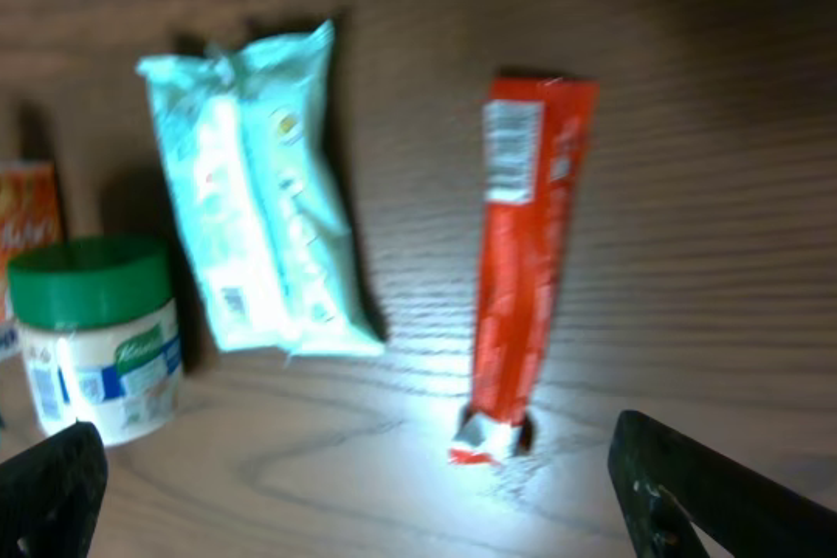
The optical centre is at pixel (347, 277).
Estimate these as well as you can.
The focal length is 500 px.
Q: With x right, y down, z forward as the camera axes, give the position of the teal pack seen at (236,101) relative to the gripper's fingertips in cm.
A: -3.9, -9.8, 8.5
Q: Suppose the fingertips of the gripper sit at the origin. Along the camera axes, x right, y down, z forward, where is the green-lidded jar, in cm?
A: -10.1, -2.9, 10.4
